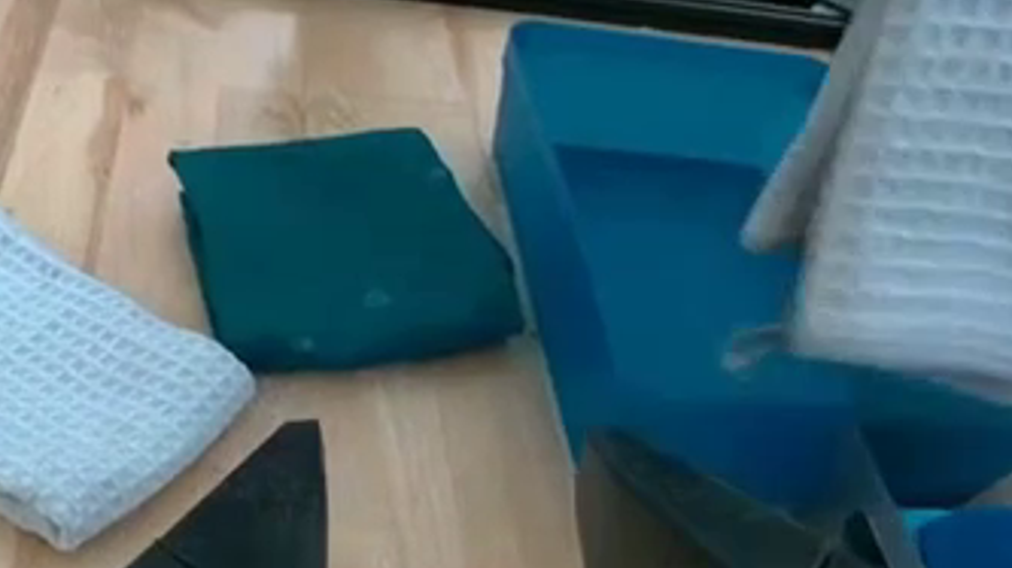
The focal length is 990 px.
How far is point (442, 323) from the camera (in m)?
0.400
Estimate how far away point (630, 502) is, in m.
0.089
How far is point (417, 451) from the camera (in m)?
0.375
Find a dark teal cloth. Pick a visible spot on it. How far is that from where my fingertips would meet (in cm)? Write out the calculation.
Where the fingertips would meet: pixel (468, 462), depth ≈ 10.9 cm
Dark teal cloth: pixel (351, 262), depth ≈ 41.1 cm
Ahead = object depth - fingertip depth = 41.1 - 10.9 = 30.2 cm
Right of the fingertips ≈ -2.0 cm
Down from the fingertips ≈ -3.2 cm
Total distance = √(ahead² + right² + down²) = √(30.2² + (-2.0)² + (-3.2)²) = 30.4 cm
